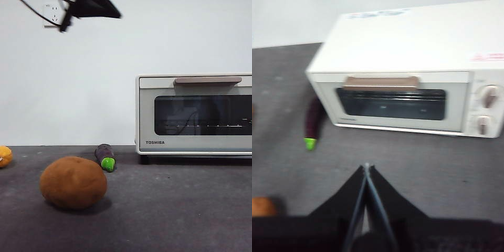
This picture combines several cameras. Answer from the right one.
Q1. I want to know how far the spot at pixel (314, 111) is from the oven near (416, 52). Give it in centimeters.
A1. 32.0 centimeters

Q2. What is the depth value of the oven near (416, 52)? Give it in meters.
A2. 0.419 meters

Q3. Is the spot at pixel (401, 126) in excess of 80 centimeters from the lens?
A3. no

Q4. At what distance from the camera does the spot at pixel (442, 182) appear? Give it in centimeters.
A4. 47.9 centimeters

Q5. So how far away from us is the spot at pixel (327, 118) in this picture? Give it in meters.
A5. 0.635 meters

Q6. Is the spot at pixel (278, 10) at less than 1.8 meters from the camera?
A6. yes

